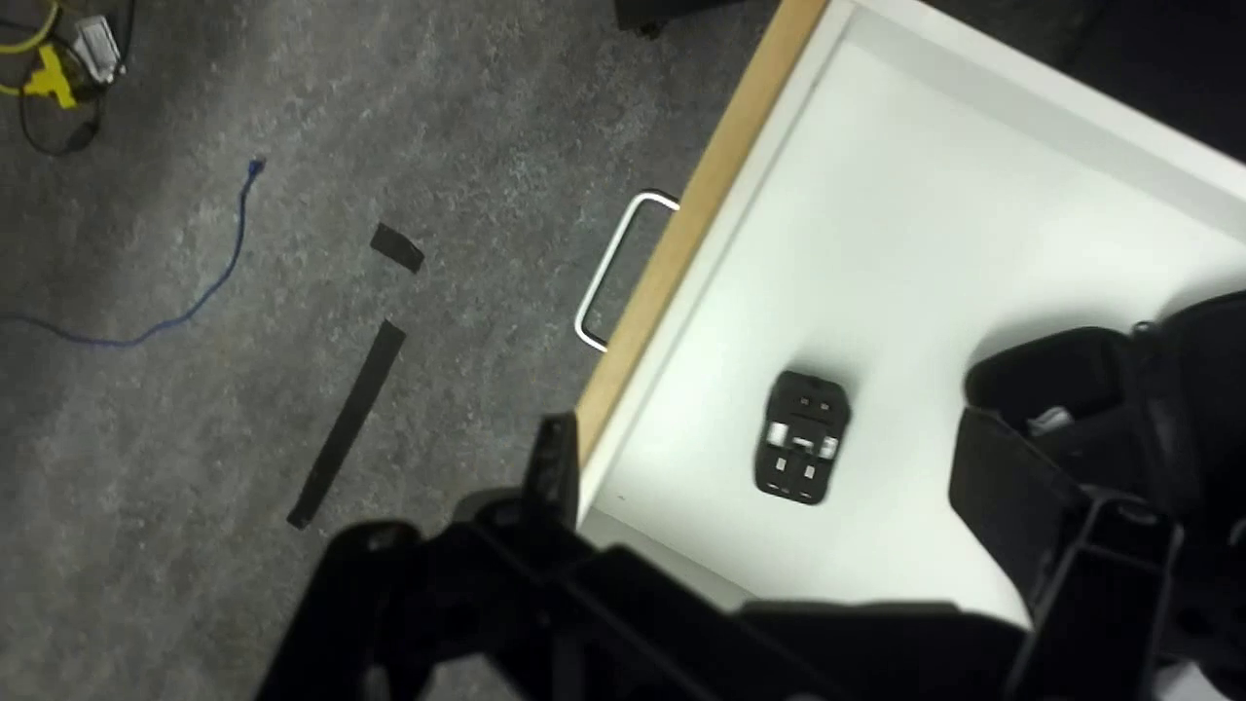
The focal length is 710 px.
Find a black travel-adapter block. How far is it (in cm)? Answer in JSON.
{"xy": [802, 438], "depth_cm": 46.4}
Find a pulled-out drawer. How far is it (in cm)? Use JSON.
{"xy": [906, 195], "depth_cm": 45.2}
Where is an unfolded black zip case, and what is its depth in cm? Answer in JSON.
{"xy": [1050, 369], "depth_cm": 44.7}
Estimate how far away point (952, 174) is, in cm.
44.4
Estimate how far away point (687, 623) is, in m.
0.085
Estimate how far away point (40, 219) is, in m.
1.441
